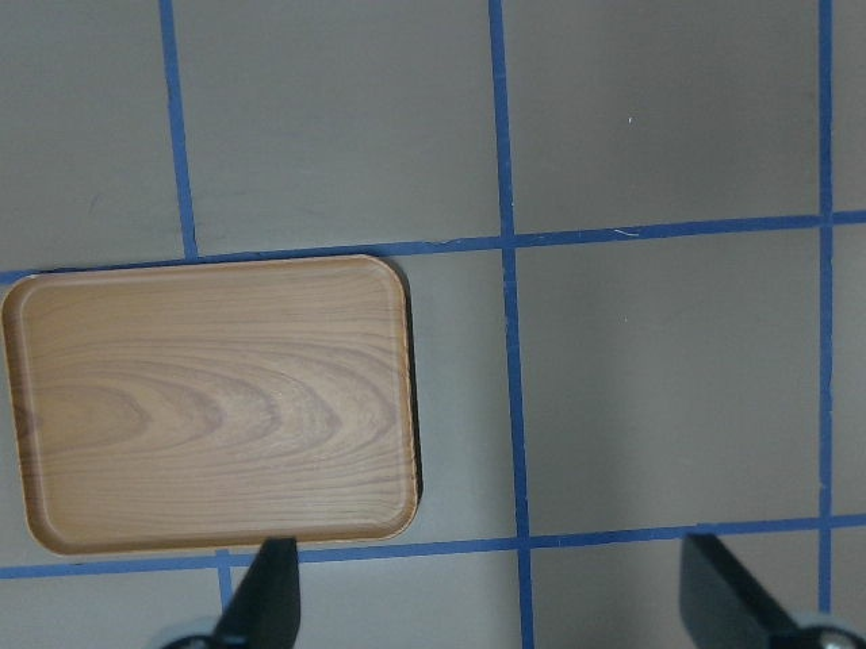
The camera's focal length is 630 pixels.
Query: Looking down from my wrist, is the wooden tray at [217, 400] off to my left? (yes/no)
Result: Yes
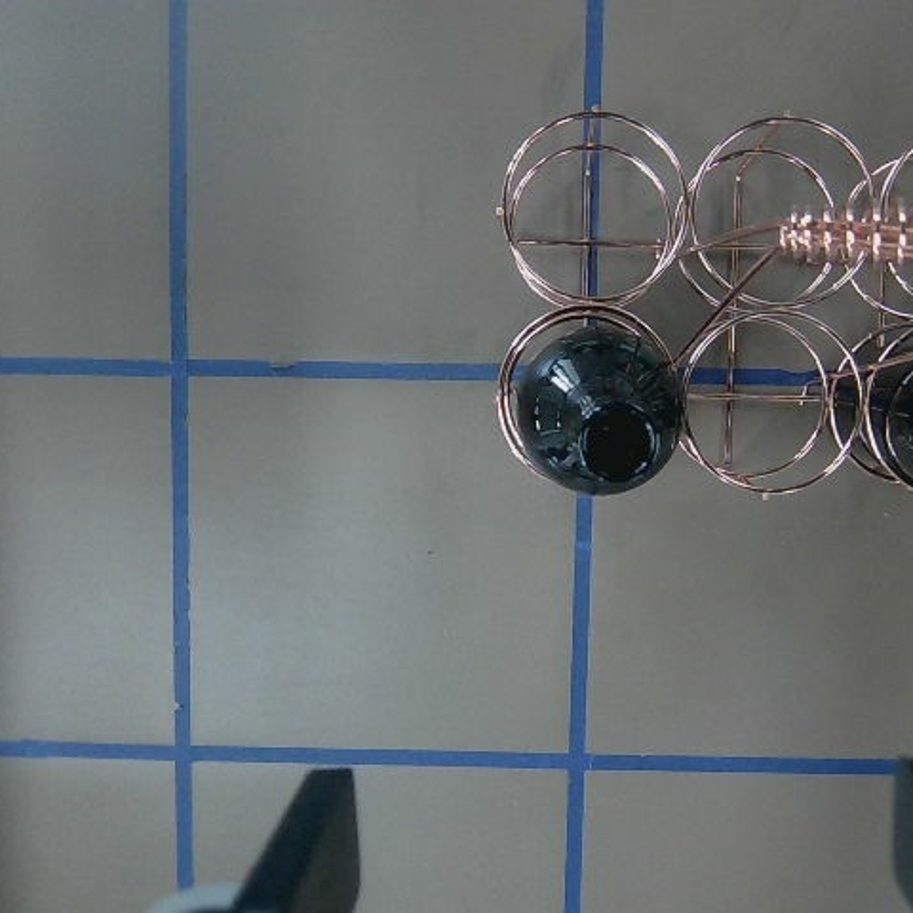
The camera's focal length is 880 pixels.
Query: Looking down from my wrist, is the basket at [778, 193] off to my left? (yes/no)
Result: No
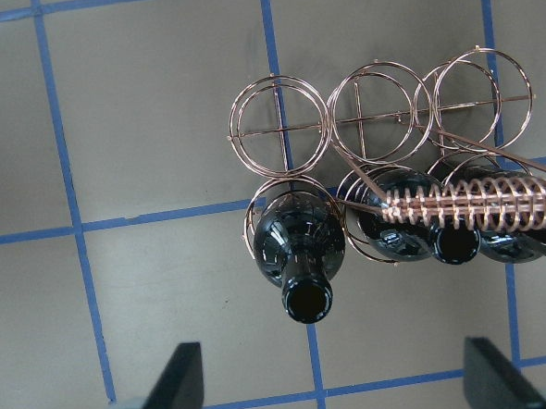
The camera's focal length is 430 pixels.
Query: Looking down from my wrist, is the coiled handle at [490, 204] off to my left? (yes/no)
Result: No
